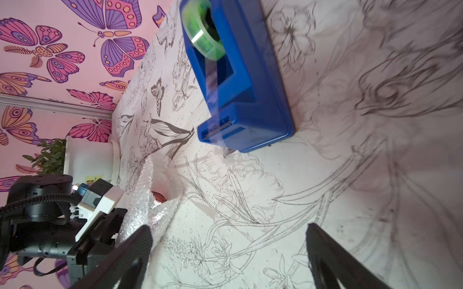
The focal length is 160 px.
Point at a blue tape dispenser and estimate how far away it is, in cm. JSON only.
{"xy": [238, 87], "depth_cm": 12.3}
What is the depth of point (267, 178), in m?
0.157
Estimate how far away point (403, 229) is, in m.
0.093
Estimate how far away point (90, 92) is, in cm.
64.0
